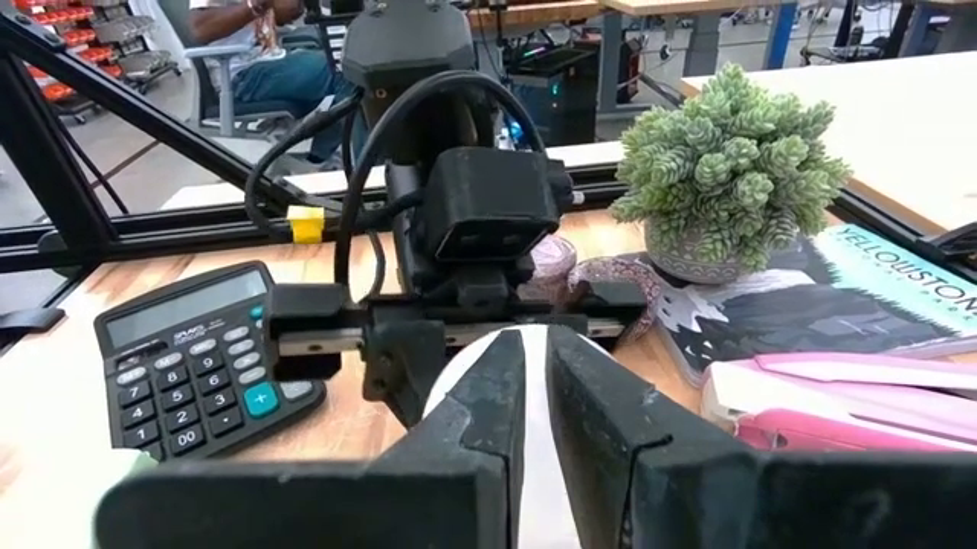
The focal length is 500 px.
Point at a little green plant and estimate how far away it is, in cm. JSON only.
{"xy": [727, 170], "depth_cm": 29.2}
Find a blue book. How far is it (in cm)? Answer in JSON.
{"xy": [846, 296], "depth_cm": 35.4}
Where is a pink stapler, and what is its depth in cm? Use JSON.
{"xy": [802, 401], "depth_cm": 25.1}
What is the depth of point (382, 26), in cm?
22.7
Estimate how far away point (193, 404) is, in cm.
30.0
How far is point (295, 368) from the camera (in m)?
0.23
